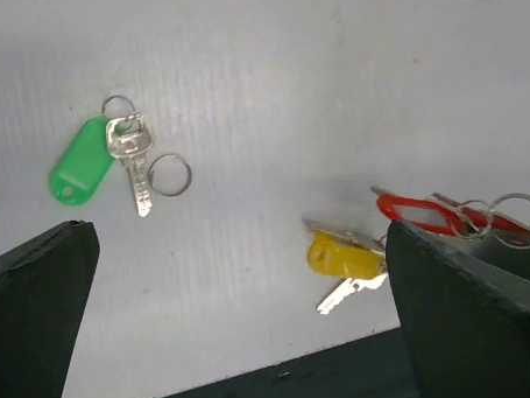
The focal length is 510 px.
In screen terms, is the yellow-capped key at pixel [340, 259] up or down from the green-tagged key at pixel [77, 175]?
Down.

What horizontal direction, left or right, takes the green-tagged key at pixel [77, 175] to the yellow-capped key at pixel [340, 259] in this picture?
Right.

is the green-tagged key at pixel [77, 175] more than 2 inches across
Nope.

